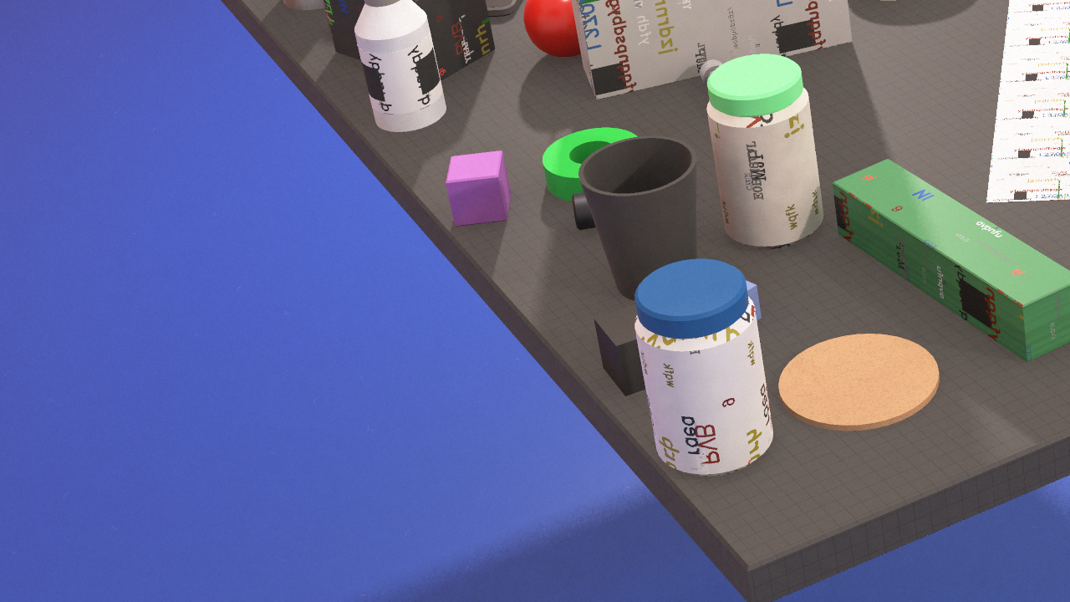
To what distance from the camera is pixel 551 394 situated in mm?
2702

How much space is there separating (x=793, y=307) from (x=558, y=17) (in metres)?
0.403

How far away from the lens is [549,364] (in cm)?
154.3

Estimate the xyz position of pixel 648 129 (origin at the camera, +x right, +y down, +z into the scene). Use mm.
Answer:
(81, -123, 1749)

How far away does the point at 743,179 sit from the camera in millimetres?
1553

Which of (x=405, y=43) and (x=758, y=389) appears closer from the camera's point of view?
(x=758, y=389)

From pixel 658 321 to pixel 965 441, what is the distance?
190 mm

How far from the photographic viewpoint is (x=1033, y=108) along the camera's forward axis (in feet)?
5.507

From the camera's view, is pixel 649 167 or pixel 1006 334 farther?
pixel 649 167

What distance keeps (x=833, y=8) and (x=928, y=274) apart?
0.358 meters

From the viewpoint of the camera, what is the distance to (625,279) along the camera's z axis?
1.550m

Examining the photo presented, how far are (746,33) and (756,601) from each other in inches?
23.18

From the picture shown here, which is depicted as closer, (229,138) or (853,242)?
(853,242)

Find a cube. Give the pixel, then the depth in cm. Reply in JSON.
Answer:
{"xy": [478, 188], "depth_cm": 165.9}

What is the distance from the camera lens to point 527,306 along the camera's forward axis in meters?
1.575

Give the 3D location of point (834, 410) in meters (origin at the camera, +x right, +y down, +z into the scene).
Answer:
(0.173, 0.063, 1.413)

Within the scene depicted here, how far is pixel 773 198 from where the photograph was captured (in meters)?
1.555

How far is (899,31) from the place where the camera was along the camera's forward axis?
181.0 centimetres

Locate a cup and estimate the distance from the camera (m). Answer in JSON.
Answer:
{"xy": [643, 205], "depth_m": 1.504}
